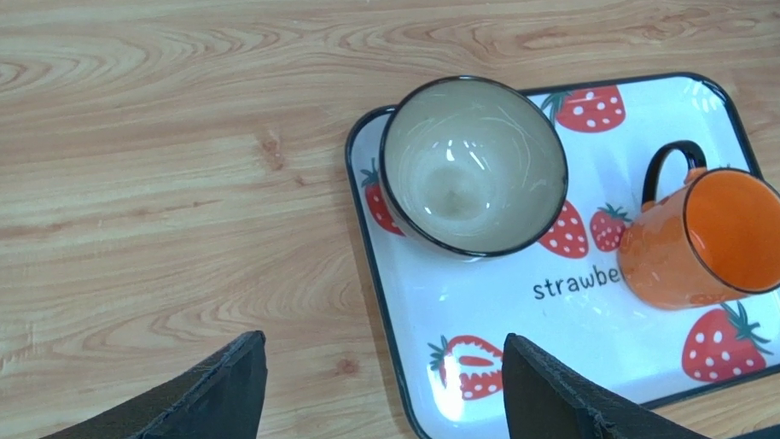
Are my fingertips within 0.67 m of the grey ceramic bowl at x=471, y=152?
yes
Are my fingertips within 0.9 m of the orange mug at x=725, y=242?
yes
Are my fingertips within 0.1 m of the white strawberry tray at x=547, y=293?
no
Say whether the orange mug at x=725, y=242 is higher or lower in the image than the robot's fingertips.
higher
